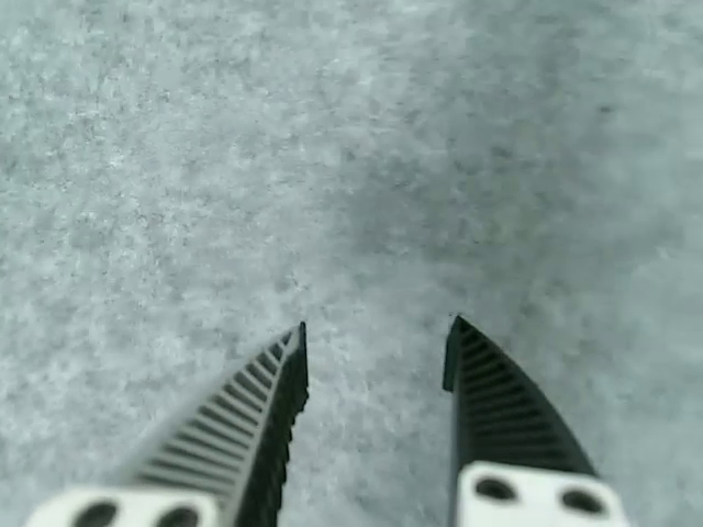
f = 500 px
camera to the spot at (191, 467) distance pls 8.2 cm or so.
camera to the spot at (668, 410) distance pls 17.3 cm or so.
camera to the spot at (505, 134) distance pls 17.1 cm or so.
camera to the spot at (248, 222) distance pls 18.3 cm or so.
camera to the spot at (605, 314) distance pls 17.1 cm or so.
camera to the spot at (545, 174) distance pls 17.1 cm or so.
